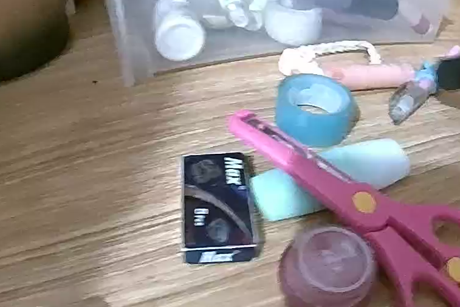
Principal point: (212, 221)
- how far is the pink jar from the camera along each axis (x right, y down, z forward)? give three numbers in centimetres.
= (3.6, 2.1, 11.4)
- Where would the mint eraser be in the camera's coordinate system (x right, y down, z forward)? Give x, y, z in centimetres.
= (6.7, -1.8, 14.6)
